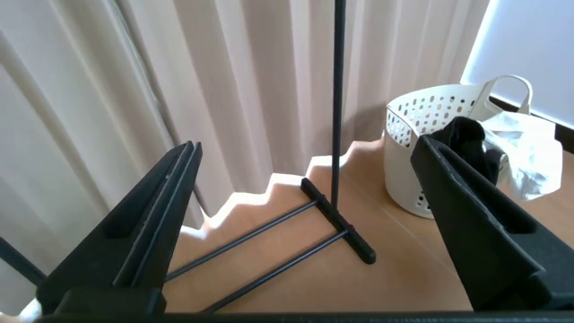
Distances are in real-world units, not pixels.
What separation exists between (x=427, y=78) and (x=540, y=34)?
42.4cm

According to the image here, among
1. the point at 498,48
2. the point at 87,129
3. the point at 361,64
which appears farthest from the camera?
the point at 498,48

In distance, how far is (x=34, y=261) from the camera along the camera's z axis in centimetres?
84.4

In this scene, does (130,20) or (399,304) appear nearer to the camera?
(130,20)

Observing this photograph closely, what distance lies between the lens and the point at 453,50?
130.7cm

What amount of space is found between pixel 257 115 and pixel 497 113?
2.627 ft

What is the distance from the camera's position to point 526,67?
4.058 feet

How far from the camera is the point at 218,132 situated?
947 millimetres

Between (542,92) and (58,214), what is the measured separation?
1799mm

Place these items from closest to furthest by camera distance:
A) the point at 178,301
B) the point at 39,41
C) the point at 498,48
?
the point at 39,41, the point at 178,301, the point at 498,48

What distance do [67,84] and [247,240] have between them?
68.3 cm

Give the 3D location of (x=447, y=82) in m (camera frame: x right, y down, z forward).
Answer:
(0.797, -0.383, 1.427)

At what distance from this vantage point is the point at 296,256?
37.97 inches

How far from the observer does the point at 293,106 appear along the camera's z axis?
987 millimetres

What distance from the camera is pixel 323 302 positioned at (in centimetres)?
84.6

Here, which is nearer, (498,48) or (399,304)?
(399,304)

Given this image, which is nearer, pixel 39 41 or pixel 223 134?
pixel 39 41

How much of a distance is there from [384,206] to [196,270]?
0.69 meters

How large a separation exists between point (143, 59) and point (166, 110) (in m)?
0.14

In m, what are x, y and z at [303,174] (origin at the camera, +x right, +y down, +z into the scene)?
(0.080, 0.057, 1.207)

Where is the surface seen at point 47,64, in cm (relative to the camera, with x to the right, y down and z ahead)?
(-49.1, -20.0, 60.6)

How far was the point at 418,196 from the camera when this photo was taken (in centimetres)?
96.0

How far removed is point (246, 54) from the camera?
85.3 centimetres
